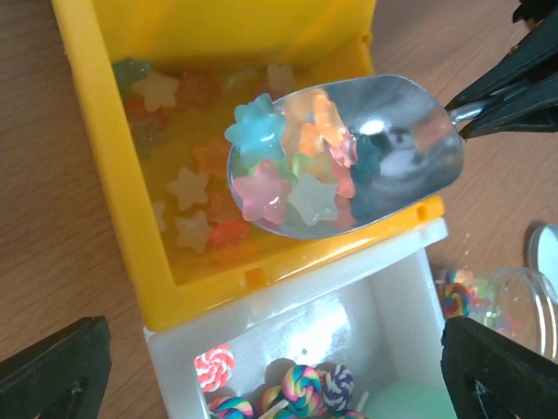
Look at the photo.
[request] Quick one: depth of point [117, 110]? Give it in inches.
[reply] About 4.1 inches.
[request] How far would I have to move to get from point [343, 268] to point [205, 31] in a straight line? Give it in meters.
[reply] Around 0.121 meters, point to point.
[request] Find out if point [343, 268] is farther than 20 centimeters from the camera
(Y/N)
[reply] N
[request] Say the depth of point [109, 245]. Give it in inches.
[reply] 6.6 inches from the camera.
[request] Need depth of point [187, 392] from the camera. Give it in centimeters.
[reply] I'd say 10.2 centimeters.
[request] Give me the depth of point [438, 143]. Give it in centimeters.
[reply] Somewhere near 16.4 centimeters.
